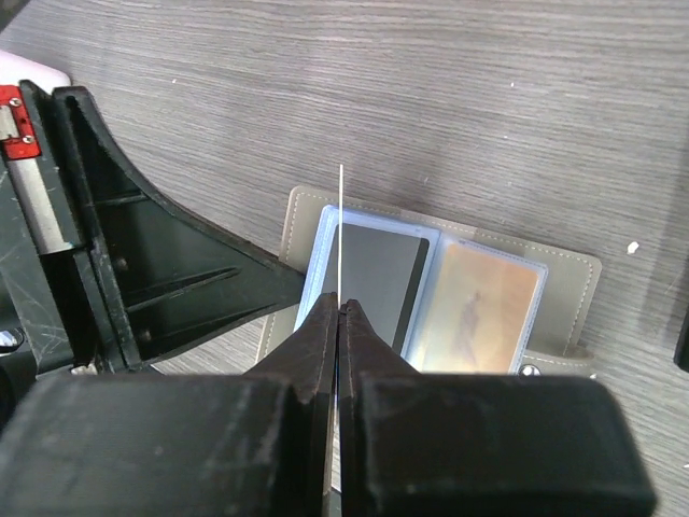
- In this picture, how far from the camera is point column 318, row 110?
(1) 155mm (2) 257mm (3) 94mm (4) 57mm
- 2
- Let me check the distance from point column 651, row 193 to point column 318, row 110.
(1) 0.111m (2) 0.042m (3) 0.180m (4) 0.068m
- 3
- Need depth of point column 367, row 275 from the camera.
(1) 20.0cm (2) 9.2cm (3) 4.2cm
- 1
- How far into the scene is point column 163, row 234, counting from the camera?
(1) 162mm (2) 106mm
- 1
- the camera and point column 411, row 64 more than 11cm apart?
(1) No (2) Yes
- 2
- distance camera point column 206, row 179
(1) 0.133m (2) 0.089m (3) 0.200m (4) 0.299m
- 4
